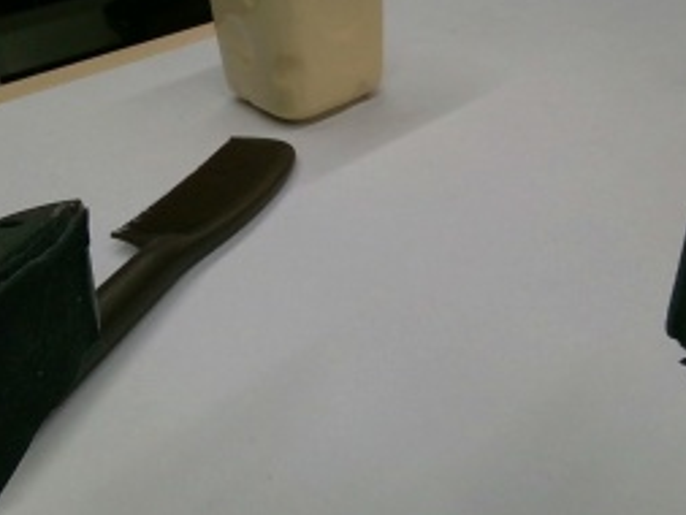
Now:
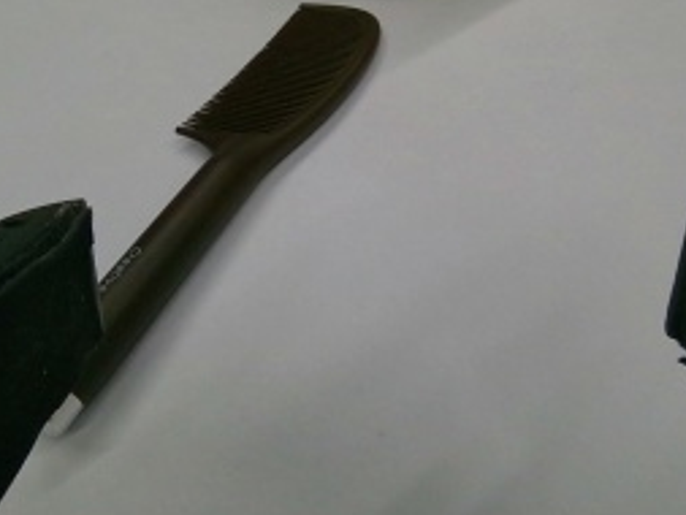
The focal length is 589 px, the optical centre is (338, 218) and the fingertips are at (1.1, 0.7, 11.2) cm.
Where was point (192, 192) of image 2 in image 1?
[118, 279]
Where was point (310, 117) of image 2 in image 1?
[229, 221]
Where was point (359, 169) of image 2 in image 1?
[269, 262]
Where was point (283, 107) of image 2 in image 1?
[205, 213]
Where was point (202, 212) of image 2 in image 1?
[125, 297]
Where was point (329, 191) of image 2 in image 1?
[241, 280]
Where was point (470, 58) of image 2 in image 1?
[370, 175]
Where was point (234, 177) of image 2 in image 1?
[157, 269]
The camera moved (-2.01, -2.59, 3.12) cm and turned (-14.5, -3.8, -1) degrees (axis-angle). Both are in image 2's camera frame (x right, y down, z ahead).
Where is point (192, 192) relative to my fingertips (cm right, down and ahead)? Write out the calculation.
In image 1: (118, 279)
Lens distortion: small
With the camera's turn undone = (118, 279) rotated by (14.5, 3.8, 1) degrees = (161, 126)
Shift in y = 126 − 192 = -66 px
Pixels from centre = 126 − 218 = -92 px
Depth = (focal length × move down − pixels from centre × move ahead) ÷ shift = (589 × (-2.59) − (-92) × 3.12) ÷ (-66) = (-1525.51 − (-287.04)) ÷ (-66) = -1238.47 ÷ (-66) = 18.8 cm
Right of the camera = (x − centre x) × depth ÷ focal length = (192 − 338) × 18.8 ÷ 589 = -4.7 cm
Down from the camera = (y − centre y) × depth ÷ focal length = (192 − 218) × 18.8 ÷ 589 = -0.8 cm
Offset = (right, down, depth) − fingertips = (-4.7, -0.8, 18.8) − (1.1, 0.7, 11.2) = (-5.8, -1.5, 7.6) cm
Between the fingers? no
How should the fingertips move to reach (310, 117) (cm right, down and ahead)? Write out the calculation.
In image 1: (229, 221)
Lens distortion: small
With the camera's turn undone = (229, 221) rotated by (14.5, 3.8, 1) degrees = (268, 68)
Shift in y = 68 − 117 = -49 px
Pixels from centre = 68 − 218 = -150 px
Depth = (focal length × move down − pixels from centre × move ahead) ÷ shift = (589 × (-2.59) − (-150) × 3.12) ÷ (-49) = (-1525.51 − (-468)) ÷ (-49) = -1057.51 ÷ (-49) = 21.6 cm
Right of the camera = (x − centre x) × depth ÷ focal length = (310 − 338) × 21.6 ÷ 589 = -1.0 cm
Down from the camera = (y − centre y) × depth ÷ focal length = (117 − 218) × 21.6 ÷ 589 = -3.7 cm
Offset = (right, down, depth) − fingertips = (-1.0, -3.7, 21.6) − (1.1, 0.7, 11.2) = (-2.1, -4.4, 10.4) cm
Between the fingers? no
